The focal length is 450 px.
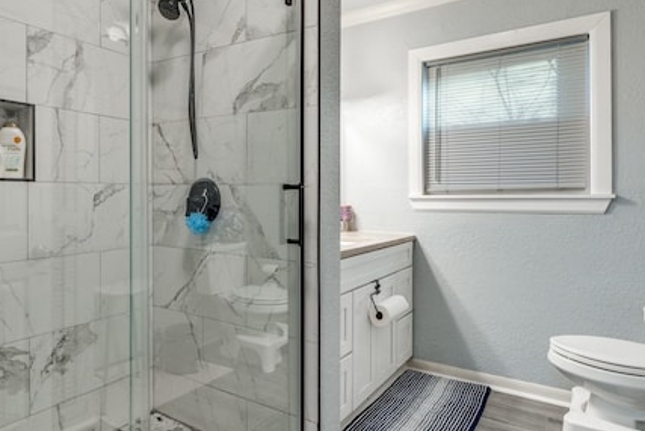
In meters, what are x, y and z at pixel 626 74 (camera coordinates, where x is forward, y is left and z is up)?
(2.41, -1.49, 0.71)

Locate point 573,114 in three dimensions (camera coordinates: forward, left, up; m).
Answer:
(2.56, -1.32, 0.55)

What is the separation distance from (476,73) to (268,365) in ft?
6.84

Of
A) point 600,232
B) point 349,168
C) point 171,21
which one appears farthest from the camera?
point 349,168

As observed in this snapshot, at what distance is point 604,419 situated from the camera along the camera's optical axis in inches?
82.0

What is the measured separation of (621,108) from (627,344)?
1.14 metres

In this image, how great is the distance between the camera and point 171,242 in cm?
158

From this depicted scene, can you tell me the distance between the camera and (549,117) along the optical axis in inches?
103

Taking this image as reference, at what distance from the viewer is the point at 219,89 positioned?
1612mm

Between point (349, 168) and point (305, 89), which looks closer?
point (305, 89)

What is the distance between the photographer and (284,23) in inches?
63.3

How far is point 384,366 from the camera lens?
2.54m

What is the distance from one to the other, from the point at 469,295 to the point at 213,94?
197 centimetres

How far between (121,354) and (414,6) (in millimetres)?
2564

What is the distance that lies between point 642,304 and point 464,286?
817mm

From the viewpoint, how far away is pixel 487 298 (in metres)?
2.77

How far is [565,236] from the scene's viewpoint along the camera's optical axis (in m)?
2.58

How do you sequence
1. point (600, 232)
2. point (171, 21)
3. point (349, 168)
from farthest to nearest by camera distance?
point (349, 168) > point (600, 232) > point (171, 21)

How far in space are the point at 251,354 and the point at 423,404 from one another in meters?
1.24

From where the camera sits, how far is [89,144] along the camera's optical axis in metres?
1.72

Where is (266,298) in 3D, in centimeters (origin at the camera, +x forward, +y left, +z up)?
(168, 22, -31)

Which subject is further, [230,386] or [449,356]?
[449,356]
